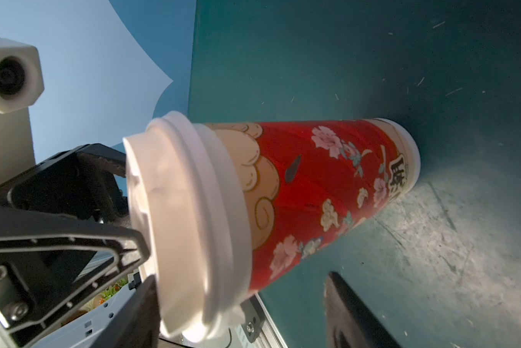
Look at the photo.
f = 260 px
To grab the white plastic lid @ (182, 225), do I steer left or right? left
